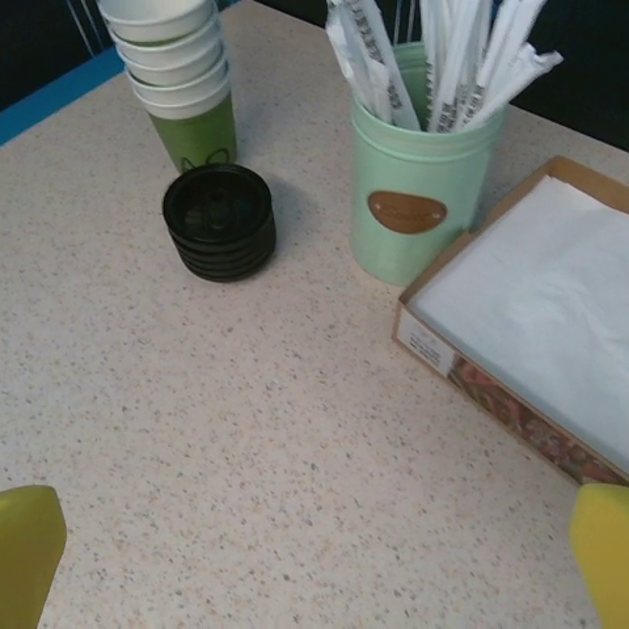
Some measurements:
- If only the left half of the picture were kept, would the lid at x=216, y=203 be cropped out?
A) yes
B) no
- B) no
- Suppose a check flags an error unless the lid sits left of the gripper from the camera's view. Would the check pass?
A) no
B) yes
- B) yes
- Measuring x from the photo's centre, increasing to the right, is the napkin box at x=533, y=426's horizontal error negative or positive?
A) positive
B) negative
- A) positive
